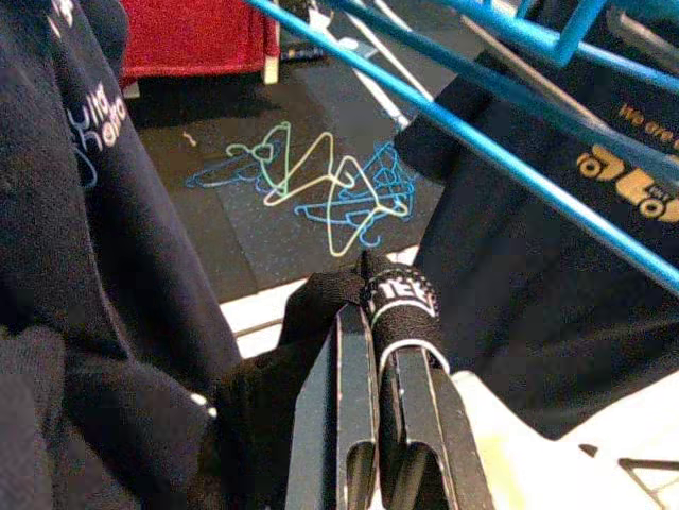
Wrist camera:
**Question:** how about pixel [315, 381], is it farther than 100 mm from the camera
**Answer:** No

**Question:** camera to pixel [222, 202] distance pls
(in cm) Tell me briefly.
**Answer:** From the viewpoint of this photo, pixel [222, 202] is 113.5 cm away.

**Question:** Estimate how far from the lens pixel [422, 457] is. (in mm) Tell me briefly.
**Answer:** From where the picture was taken, pixel [422, 457] is about 69 mm away.

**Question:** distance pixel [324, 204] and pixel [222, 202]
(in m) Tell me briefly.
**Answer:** A straight line from pixel [324, 204] to pixel [222, 202] would be 0.275 m long.

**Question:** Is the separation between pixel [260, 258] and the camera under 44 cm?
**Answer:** No

